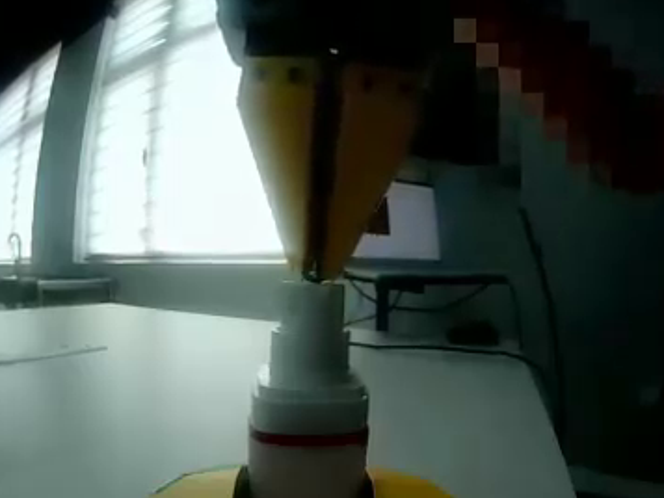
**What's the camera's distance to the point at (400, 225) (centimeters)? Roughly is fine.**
96 cm.

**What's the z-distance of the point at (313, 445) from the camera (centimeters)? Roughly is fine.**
8 cm.

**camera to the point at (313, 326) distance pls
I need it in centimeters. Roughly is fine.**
9 cm.

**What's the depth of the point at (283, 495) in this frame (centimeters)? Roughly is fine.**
8 cm.

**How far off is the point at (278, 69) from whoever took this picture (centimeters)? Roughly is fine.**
10 cm.

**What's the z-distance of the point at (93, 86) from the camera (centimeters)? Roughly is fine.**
225 cm.

